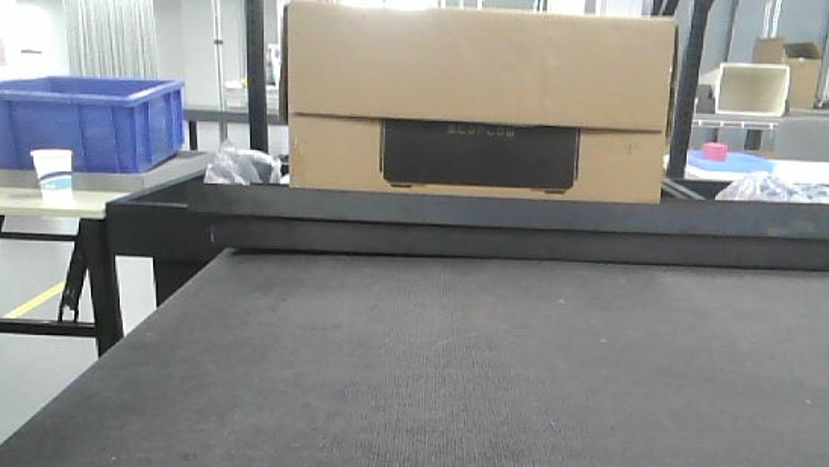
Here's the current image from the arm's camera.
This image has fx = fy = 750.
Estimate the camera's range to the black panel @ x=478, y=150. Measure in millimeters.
Around 977mm.

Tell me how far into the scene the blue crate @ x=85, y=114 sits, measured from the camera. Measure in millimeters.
Around 1474mm.

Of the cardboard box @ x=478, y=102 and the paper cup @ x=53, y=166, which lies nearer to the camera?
The cardboard box.

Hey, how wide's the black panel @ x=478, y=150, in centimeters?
Around 7.9cm.

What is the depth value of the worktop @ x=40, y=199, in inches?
Around 56.6in.

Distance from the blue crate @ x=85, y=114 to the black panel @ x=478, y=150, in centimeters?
Around 91.5cm.

